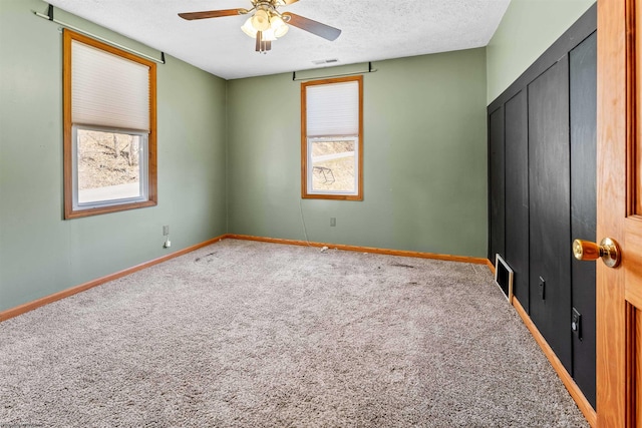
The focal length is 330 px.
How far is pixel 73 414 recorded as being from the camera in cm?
154

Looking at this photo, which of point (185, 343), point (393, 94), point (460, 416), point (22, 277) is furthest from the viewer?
point (393, 94)

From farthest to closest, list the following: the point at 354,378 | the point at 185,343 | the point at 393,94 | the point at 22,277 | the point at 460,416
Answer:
1. the point at 393,94
2. the point at 22,277
3. the point at 185,343
4. the point at 354,378
5. the point at 460,416

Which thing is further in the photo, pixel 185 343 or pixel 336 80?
pixel 336 80

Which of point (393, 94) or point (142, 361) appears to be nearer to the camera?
point (142, 361)

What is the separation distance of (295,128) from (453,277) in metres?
2.97

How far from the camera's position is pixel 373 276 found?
360 centimetres

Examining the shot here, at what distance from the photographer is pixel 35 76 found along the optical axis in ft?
9.09

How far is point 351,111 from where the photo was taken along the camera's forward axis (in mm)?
4590

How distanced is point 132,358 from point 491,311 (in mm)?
2565

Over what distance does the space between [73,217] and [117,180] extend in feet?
2.30

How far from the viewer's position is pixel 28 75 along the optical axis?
2719 mm

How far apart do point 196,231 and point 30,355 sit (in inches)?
110

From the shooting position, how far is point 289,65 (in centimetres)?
456

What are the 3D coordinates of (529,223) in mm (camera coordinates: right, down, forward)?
(1490, 65, 2395)

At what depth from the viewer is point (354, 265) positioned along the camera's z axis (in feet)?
13.2

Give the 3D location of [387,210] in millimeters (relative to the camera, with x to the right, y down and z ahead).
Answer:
(896, -40, 4492)

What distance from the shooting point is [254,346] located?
7.09 ft

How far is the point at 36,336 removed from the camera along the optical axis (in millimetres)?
2307

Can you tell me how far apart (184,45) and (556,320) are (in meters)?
4.31

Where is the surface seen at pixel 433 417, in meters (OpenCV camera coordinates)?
(0.51, 0.93, 1.52)

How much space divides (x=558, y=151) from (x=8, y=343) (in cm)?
361
